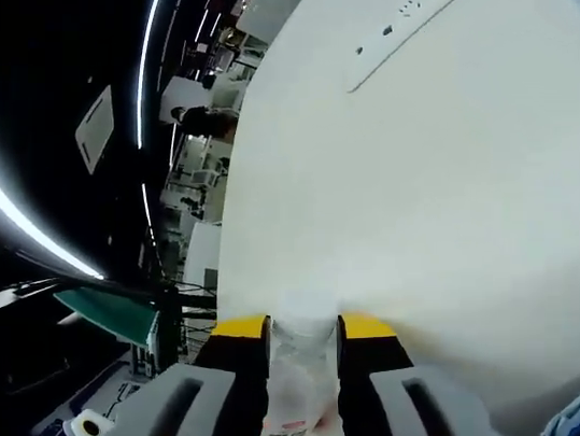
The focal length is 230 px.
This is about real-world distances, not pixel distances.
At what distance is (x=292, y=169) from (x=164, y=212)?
208.16 inches

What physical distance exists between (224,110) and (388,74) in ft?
9.960

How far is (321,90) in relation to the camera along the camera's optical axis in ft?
0.666

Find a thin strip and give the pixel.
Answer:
(405, 16)

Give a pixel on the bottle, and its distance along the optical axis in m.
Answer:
[299, 393], 0.141 m

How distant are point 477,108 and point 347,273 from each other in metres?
0.114

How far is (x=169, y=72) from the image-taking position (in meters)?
3.923

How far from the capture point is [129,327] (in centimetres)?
36.8

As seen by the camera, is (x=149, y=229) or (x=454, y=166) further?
(x=149, y=229)

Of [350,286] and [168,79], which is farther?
[168,79]

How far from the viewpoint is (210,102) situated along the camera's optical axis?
254.3cm

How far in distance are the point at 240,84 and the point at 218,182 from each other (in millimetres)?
2500

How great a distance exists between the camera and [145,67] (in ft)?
10.072

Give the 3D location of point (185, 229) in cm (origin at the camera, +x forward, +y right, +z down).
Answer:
(278.1, -138.0, 16.0)

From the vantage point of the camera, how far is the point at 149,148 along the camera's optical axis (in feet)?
13.942

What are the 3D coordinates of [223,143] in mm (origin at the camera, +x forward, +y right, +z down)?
(3879, -1227, -1351)

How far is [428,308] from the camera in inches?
3.05

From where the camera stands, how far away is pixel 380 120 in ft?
0.407

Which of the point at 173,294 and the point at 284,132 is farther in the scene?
the point at 173,294
